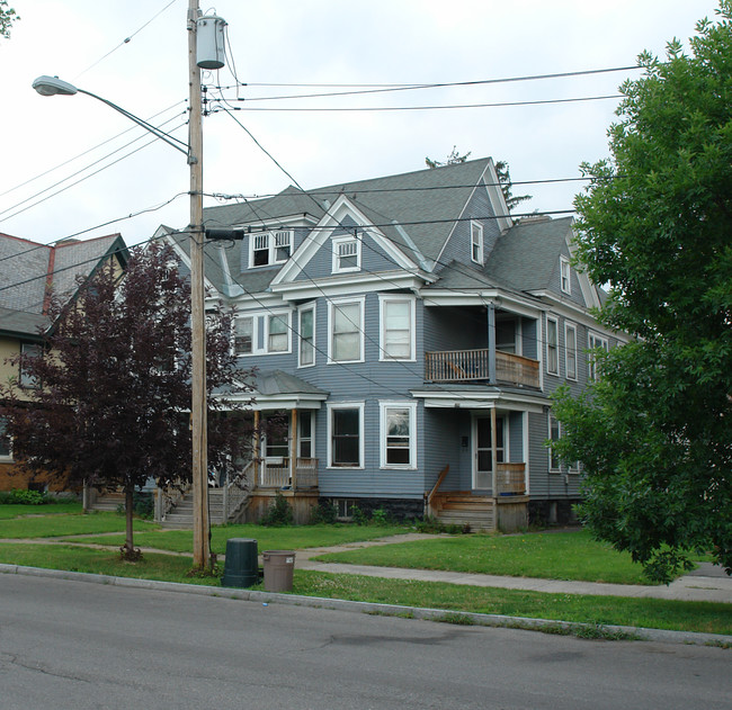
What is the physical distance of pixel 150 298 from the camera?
16.2m

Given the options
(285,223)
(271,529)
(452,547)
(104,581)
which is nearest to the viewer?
(104,581)

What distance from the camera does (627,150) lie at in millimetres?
11305

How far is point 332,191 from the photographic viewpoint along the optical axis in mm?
33094

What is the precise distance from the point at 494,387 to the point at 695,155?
49.1 ft

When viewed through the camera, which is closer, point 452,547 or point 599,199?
point 599,199

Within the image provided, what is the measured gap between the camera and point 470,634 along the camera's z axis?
10.4 meters

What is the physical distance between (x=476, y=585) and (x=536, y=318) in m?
15.8

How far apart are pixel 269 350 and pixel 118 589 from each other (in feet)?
52.2

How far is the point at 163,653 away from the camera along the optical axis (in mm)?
8602

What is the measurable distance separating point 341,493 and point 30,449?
12.7 meters

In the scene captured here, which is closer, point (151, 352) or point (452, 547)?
point (151, 352)

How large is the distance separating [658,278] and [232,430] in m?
8.89

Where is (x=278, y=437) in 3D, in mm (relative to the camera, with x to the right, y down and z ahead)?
(-1777, 1674, 17266)

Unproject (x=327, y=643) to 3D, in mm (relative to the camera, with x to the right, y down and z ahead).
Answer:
(-438, 3252, 9562)

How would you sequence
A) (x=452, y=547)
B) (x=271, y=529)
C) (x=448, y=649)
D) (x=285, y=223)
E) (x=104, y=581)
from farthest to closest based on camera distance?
(x=285, y=223) > (x=271, y=529) > (x=452, y=547) > (x=104, y=581) > (x=448, y=649)

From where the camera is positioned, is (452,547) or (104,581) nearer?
(104,581)

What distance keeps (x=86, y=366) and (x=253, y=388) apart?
144 inches

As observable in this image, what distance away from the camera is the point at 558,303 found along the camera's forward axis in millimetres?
29141

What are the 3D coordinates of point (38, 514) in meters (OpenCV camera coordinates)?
(-10.94, 5.35, 28.36)

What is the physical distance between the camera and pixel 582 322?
3161 centimetres

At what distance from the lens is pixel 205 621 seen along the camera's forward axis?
427 inches

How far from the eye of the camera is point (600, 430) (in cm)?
1147
